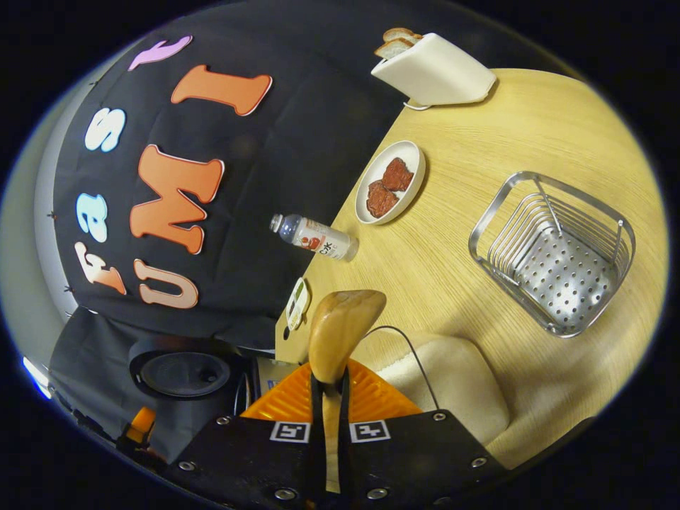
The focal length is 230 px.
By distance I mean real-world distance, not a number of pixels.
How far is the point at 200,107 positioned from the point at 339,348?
73.2 centimetres

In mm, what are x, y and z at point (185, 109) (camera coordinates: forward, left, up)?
(407, 434, 486)

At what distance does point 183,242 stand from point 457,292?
82.6cm

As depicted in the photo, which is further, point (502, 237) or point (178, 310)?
point (178, 310)

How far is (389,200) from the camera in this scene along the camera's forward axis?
0.431m

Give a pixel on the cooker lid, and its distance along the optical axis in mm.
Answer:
[180, 368], 313 mm

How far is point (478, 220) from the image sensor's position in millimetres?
241

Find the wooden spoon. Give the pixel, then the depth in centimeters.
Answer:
(344, 325), 9.5 centimeters

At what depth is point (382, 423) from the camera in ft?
0.204

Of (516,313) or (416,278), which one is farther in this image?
(416,278)

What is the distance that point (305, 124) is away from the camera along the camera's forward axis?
0.541 metres

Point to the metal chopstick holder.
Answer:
(552, 255)

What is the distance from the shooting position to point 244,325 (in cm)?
108.8

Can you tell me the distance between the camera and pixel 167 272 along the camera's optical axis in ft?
2.438

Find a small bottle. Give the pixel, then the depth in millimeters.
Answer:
[315,237], 462 millimeters

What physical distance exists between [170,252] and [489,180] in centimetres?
95.1

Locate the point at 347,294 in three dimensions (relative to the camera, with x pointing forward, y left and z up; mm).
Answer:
(101, -3, -20)

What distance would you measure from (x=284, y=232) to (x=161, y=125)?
0.572 meters

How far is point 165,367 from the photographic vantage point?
0.284m

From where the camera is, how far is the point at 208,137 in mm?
492

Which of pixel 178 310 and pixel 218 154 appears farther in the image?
pixel 178 310

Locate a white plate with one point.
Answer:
(414, 159)

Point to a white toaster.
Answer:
(432, 66)
